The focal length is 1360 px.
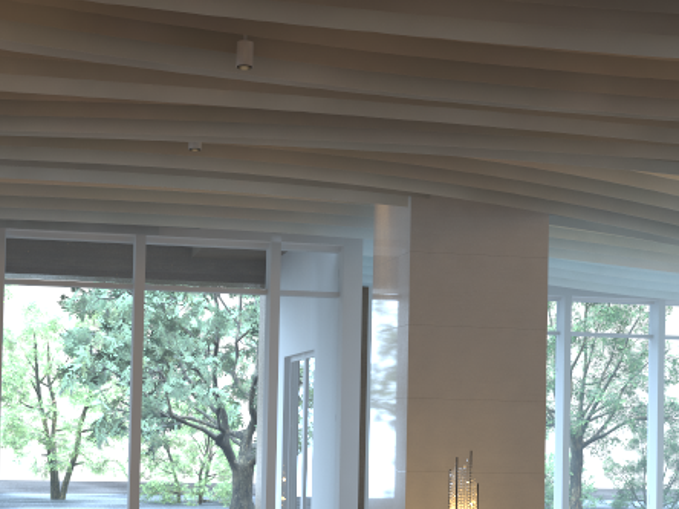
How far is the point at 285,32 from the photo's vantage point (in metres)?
7.41

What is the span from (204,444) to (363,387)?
452 centimetres

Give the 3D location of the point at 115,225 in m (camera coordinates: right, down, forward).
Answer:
(-2.23, -0.28, 13.49)

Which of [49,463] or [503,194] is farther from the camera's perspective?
[49,463]

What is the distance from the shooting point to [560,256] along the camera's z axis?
1483 cm

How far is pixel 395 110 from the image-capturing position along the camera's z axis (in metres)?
8.45

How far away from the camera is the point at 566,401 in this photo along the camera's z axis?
60.7 ft

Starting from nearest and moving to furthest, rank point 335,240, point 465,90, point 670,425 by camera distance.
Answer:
point 465,90 < point 335,240 < point 670,425

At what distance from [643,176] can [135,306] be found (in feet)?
16.5

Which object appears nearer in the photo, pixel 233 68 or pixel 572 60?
pixel 233 68

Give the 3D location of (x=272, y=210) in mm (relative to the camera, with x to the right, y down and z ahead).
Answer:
(-641, -418, 13095)

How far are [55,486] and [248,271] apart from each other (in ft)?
9.66

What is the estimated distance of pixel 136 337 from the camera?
44.1ft

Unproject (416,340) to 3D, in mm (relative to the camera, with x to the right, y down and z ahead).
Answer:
(656, 733, 11567)

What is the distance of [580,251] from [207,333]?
4234 millimetres

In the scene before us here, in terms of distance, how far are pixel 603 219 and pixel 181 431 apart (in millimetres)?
4678

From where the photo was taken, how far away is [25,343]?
44.0 ft

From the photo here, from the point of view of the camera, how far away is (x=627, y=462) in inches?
742

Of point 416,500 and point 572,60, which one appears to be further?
point 416,500

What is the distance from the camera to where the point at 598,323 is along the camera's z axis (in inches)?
748

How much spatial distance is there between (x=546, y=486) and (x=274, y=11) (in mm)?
13147

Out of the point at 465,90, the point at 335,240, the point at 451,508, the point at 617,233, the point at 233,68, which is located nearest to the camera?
the point at 233,68

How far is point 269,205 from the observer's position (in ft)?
42.4
